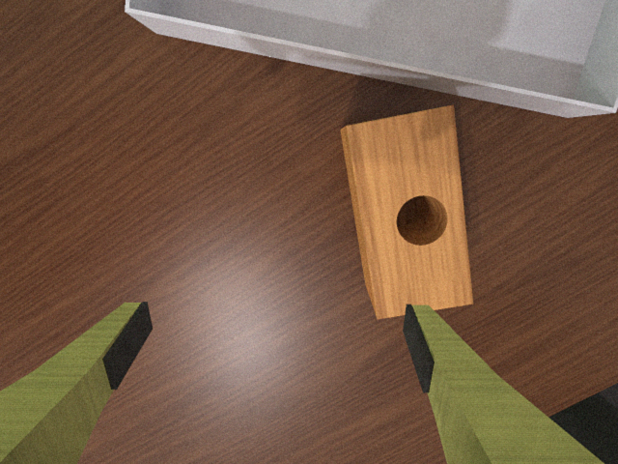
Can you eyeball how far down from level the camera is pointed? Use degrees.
77
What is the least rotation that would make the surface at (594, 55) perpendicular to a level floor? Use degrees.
0
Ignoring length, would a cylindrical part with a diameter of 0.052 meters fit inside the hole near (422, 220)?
No.
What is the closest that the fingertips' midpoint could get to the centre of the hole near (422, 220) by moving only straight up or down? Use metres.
0.069
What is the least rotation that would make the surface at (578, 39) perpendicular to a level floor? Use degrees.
90
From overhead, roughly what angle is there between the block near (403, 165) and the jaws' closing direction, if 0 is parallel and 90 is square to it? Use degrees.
79
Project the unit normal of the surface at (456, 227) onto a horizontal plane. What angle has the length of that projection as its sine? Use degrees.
0
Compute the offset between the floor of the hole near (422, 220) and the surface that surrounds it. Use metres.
0.051
